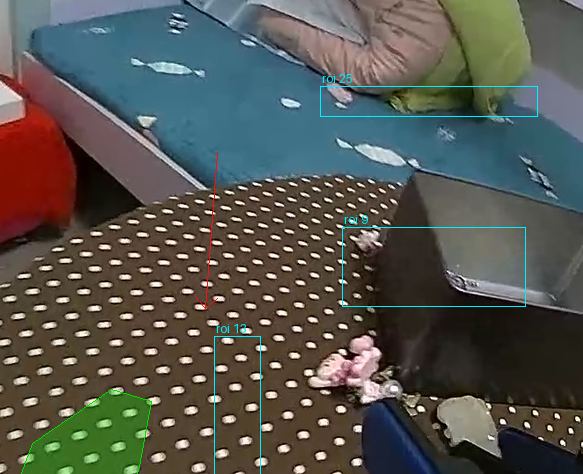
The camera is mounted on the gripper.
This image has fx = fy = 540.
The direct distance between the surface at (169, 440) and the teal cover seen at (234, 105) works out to 0.95 meters.
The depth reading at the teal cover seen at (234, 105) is 1.08 meters.
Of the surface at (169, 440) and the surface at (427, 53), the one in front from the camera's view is the surface at (169, 440).
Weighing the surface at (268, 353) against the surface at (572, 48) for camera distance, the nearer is the surface at (268, 353).
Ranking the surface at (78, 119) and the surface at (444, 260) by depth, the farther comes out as the surface at (78, 119).
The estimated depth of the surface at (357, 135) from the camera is 1.11 meters.
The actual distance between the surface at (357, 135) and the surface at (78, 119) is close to 0.60 meters.
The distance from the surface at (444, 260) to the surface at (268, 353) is 0.09 meters.
